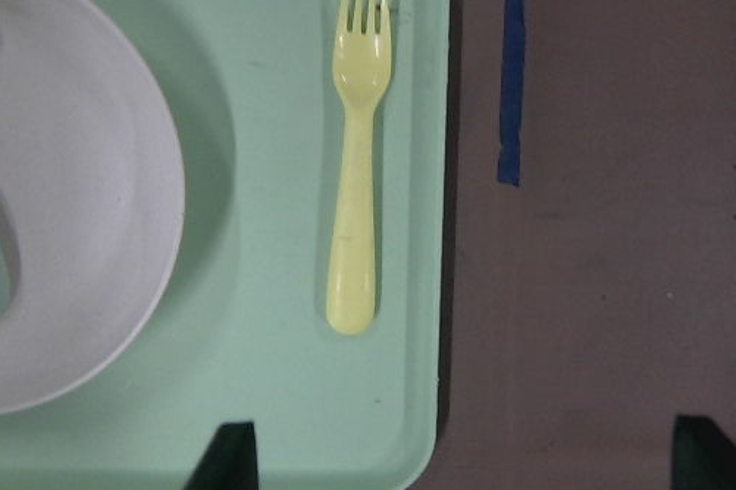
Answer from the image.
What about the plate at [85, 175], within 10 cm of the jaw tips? no
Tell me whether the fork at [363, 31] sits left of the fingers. yes
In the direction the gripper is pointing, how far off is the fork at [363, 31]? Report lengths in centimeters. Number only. 15.0
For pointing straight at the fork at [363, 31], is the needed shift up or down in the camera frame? up
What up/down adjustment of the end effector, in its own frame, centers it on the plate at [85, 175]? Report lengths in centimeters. up by 5.0
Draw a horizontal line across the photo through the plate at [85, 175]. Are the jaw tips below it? yes
